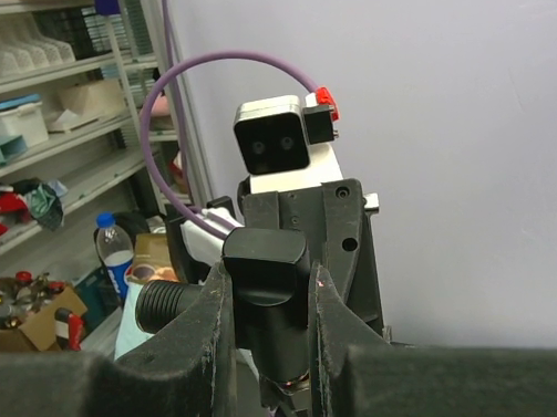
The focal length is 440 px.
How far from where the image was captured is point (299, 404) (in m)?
0.171

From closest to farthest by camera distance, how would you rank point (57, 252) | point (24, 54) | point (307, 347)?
1. point (307, 347)
2. point (24, 54)
3. point (57, 252)

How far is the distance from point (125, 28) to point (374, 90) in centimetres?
233.2

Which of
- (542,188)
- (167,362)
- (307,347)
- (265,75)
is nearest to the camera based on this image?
(167,362)

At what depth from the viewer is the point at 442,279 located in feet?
2.241

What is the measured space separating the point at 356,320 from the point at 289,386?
70mm

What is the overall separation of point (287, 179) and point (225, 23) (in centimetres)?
44.8

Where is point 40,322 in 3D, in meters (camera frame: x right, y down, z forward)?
(-1.004, 0.482, 1.848)

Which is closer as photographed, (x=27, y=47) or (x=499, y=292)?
(x=499, y=292)

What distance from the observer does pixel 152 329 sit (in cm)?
14.9

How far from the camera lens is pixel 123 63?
100.11 inches

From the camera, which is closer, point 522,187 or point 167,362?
point 167,362

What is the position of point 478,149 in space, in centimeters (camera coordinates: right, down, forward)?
(27.2, -8.0, 57.9)

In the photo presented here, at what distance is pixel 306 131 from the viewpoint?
26.9 cm

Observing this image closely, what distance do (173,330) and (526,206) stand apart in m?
0.616

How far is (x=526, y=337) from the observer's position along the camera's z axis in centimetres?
67.0

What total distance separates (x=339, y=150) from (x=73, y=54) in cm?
221.7

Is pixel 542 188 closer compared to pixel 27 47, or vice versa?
pixel 542 188

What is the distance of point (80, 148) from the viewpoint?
2687 millimetres

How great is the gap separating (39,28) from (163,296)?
8.595 feet

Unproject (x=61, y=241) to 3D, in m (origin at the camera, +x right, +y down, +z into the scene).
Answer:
(-1.221, 0.188, 2.480)

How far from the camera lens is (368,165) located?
649 mm

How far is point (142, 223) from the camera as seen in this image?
88.43 inches
